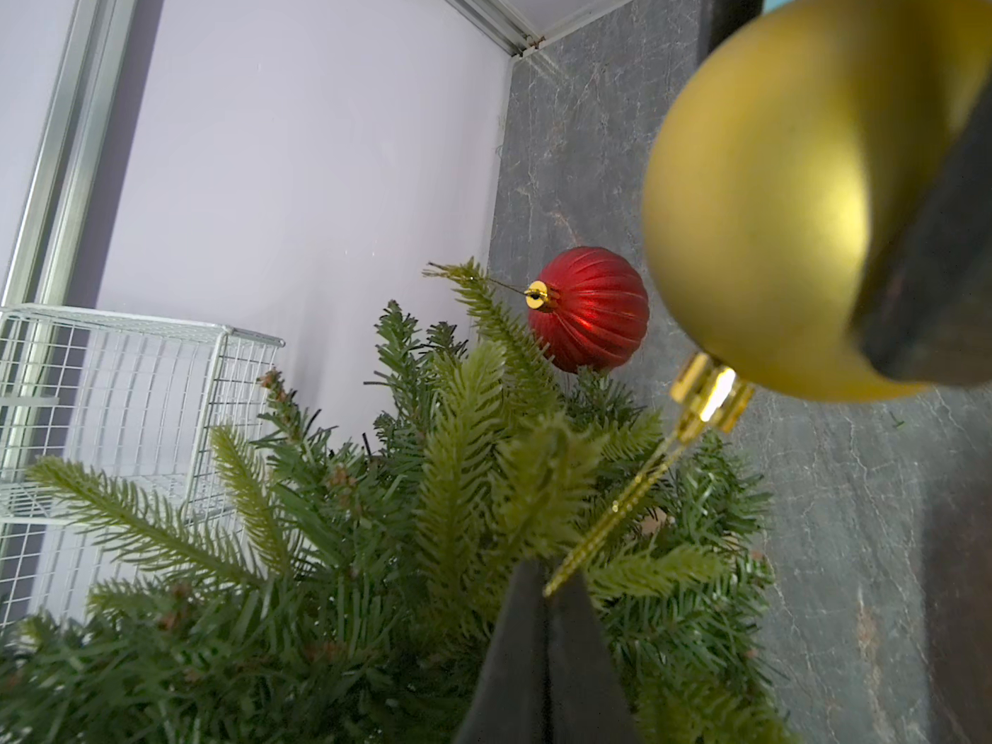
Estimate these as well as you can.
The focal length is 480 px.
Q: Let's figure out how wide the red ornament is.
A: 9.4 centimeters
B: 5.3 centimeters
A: B: 5.3 centimeters
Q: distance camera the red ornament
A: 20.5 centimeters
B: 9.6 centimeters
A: A: 20.5 centimeters
